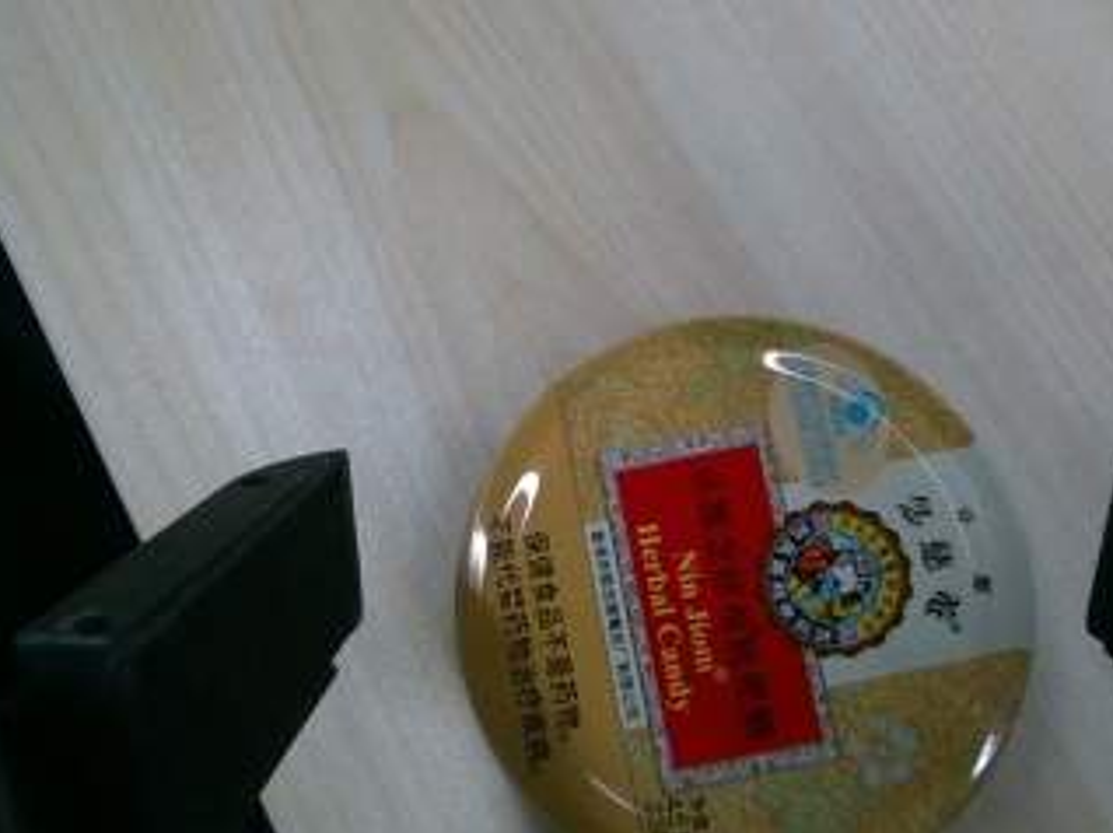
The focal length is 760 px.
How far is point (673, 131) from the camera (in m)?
0.123
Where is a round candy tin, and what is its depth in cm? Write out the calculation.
Position in the image: (747, 589)
Endpoints: (460, 579), (1027, 579)
Apparent span = 1027 - 460 = 567 px
Actual span ≈ 6.8 cm
Distance from the camera = focal length × actual span / apparent span = 760 × 6.8 / 567 = 9.1 cm
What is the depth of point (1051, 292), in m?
0.118
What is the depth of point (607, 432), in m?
0.093
